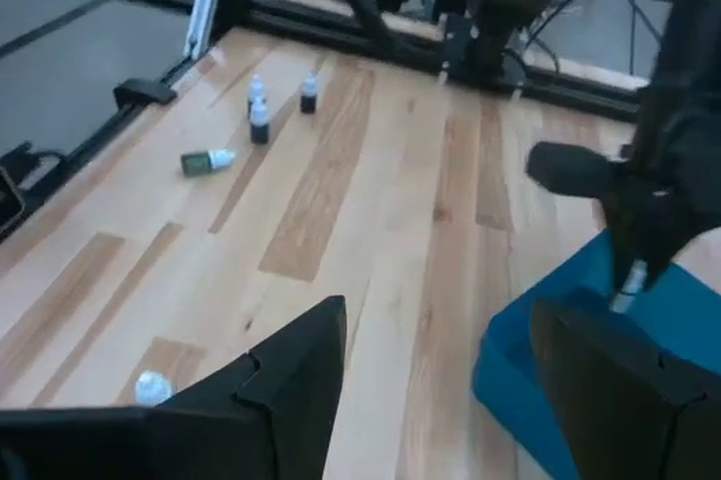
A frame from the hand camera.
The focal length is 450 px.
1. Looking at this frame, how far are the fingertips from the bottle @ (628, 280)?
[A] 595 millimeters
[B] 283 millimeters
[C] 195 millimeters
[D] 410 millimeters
[B] 283 millimeters
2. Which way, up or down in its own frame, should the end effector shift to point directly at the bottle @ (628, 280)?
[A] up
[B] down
[B] down
